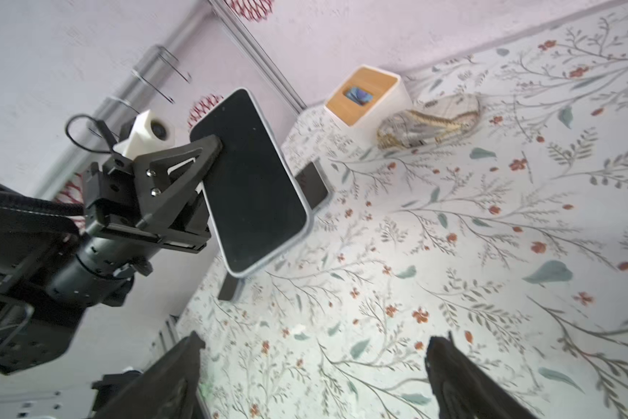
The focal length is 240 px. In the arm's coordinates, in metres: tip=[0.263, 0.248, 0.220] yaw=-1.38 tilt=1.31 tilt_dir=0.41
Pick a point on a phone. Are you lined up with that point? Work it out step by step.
Phone: at (258, 206)
Where the gripper would land, going straight down: (471, 415)
Error right in the image ≈ -0.040 m
Error up in the image ≈ 0.091 m
Image right, in the arm's axes = (cos(yaw), sin(yaw)) = (cos(-1.38), sin(-1.38)) = (0.190, -0.982)
Image up, in the arm's axes = (-sin(yaw), cos(yaw)) = (0.982, 0.190)
Move = error right × image right + error up × image up = -0.040 × (0.190, -0.982) + 0.091 × (0.982, 0.190) = (0.082, 0.057) m
New position = tip + move = (0.263, 0.248) + (0.082, 0.057) = (0.345, 0.305) m
Length of the move = √(0.082² + 0.057²) = 0.100 m
Lined up (within 0.02 m)? 0.100 ≥ 0.02, so no
